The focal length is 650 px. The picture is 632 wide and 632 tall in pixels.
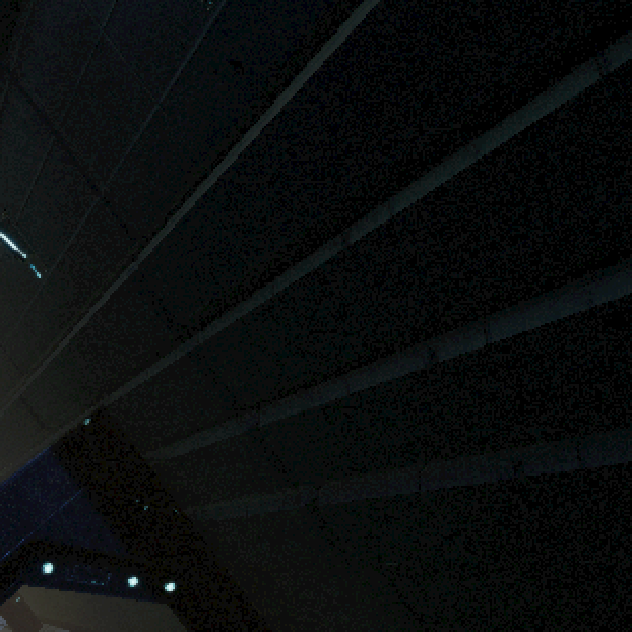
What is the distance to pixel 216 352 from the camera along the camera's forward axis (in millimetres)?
6135

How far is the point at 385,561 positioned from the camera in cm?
626

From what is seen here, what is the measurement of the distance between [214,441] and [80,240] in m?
2.63

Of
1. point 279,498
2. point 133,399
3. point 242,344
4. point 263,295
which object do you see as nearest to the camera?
point 263,295

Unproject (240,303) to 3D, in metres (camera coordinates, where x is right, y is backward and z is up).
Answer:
(-0.64, -5.59, 0.14)

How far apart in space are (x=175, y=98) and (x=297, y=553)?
194 inches

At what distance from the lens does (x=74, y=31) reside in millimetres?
5131

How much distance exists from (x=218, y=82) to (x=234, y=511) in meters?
5.26

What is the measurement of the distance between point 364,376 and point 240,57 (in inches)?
97.9

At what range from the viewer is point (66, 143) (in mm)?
6218

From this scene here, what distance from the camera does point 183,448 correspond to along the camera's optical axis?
798 centimetres

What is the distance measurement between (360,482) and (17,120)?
498 centimetres

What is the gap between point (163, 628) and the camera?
14027mm

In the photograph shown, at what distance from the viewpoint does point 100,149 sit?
588cm

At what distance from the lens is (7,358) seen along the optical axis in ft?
37.2

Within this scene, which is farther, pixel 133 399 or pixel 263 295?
pixel 133 399

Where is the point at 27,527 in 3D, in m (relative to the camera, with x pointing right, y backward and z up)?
(-3.29, -7.97, -2.32)

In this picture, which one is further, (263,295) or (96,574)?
(96,574)

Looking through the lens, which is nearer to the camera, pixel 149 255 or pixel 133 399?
pixel 149 255

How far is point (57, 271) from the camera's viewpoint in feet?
26.3

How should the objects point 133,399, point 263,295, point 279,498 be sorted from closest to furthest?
point 263,295
point 279,498
point 133,399

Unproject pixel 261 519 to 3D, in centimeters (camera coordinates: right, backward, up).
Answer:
(-60, -752, -211)

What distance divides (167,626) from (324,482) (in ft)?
29.8
